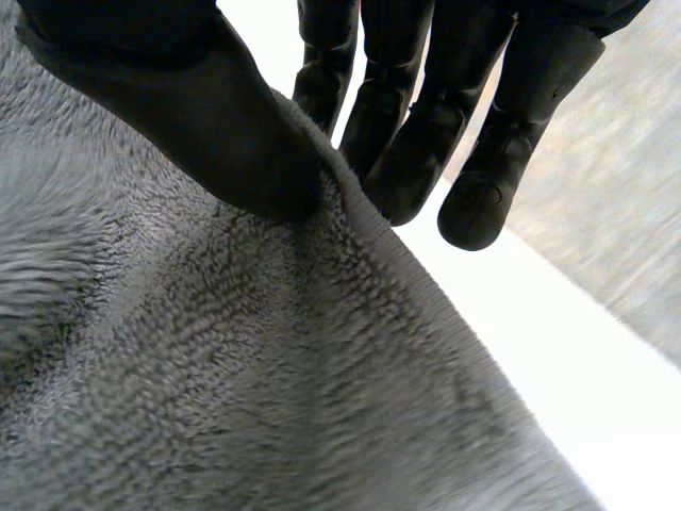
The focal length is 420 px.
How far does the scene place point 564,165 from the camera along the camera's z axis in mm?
520

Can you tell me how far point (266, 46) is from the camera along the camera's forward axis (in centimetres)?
67.7

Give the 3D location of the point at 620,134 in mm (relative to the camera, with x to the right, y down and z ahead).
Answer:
(324, -134, 473)

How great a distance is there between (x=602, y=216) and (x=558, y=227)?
0.168 ft

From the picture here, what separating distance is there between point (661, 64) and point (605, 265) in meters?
0.223

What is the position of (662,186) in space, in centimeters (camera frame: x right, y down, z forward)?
(34.4, -6.9, 43.9)

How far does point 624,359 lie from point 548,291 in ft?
0.303

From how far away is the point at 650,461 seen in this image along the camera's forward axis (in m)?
0.255

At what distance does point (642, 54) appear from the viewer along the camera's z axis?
0.462 meters

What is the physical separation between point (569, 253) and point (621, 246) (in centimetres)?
5.6

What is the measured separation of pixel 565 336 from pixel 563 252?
0.191m

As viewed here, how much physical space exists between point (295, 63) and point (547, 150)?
1.409ft

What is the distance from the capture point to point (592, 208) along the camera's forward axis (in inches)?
19.35

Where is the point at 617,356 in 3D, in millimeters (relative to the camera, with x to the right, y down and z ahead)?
(252, 93, 372)

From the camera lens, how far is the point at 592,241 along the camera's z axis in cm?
48.9

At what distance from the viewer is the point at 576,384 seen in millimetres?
296

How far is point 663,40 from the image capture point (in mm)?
448

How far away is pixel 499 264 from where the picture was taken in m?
0.434
